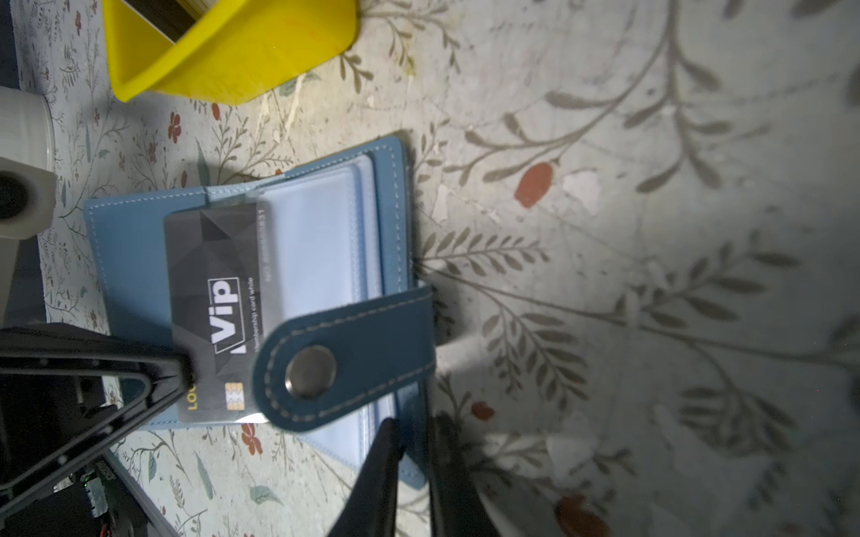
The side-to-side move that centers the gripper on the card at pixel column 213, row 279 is 81 millimetres to the left.
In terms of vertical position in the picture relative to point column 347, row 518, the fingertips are further up.
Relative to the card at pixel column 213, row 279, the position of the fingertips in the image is lower.
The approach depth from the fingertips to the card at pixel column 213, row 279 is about 41 millimetres.
